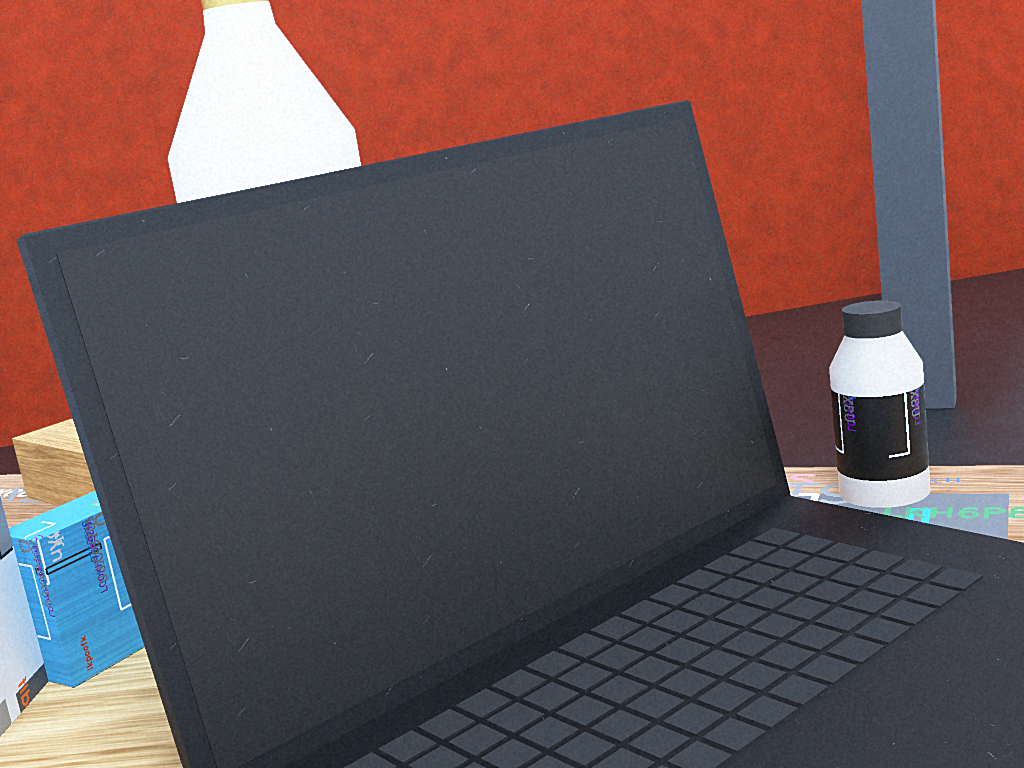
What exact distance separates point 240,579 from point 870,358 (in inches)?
13.69

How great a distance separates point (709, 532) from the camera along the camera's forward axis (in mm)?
627

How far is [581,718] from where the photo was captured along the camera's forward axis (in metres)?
0.47

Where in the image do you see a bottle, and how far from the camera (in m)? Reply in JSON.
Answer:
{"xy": [879, 410], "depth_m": 0.649}

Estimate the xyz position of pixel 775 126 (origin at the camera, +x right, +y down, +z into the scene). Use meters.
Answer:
(0.878, -0.858, 4.194)

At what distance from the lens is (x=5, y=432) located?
404.6 cm

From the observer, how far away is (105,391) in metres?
0.44

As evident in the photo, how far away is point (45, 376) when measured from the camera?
402.4cm

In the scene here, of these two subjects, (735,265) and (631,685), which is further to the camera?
(735,265)

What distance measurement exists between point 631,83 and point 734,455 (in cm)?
360.3

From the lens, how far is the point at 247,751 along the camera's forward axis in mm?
464

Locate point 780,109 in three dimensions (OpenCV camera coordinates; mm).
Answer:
(893, -913, 4183)

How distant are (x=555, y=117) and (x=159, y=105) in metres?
1.25

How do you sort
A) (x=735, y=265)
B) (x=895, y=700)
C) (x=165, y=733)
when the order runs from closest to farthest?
(x=895, y=700) < (x=165, y=733) < (x=735, y=265)

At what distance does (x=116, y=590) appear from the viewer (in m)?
0.61

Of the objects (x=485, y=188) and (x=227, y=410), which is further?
(x=485, y=188)

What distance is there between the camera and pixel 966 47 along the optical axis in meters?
4.23

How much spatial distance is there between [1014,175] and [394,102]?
215.4 centimetres
